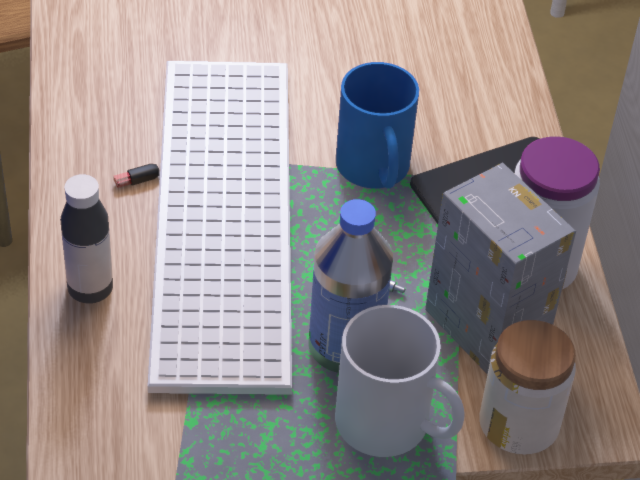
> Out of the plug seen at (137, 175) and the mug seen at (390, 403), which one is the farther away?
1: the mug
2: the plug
2
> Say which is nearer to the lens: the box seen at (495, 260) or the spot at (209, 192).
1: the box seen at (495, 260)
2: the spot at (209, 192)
1
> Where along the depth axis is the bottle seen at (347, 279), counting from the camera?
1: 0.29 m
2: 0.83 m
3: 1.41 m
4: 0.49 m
3
